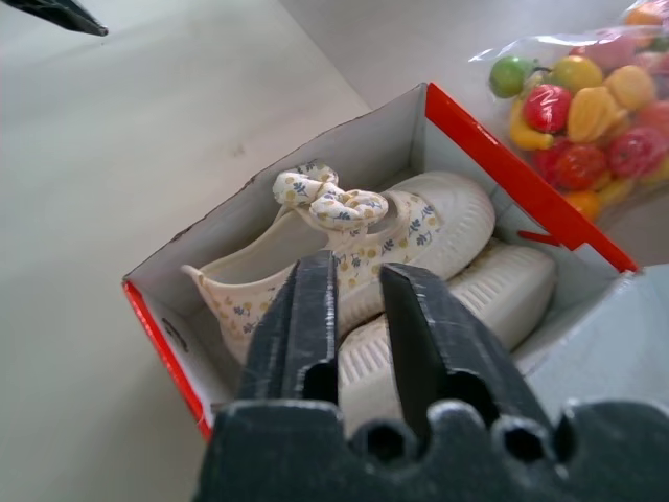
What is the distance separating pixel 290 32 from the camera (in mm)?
374

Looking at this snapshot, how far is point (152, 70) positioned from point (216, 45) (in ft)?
0.200

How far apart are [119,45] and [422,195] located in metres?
0.315

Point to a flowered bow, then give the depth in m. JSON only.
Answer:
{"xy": [329, 199], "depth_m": 0.206}

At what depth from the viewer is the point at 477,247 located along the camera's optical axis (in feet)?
0.744

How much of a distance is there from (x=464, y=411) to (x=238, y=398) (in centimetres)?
3.5

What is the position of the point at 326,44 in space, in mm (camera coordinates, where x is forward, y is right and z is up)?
(367, -2, 184)

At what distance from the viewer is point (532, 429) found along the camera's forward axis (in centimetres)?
6.0

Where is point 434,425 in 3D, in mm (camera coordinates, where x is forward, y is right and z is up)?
(59, 15, -25)

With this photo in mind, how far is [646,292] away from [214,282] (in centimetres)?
20.2

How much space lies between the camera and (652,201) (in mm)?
277

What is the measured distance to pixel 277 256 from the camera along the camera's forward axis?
8.82 inches

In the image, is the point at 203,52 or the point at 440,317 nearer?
the point at 440,317

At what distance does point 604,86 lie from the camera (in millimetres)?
263

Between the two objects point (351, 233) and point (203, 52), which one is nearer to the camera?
point (351, 233)

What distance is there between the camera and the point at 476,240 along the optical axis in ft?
0.740

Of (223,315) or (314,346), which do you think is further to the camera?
(223,315)

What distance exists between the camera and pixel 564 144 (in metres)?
0.272
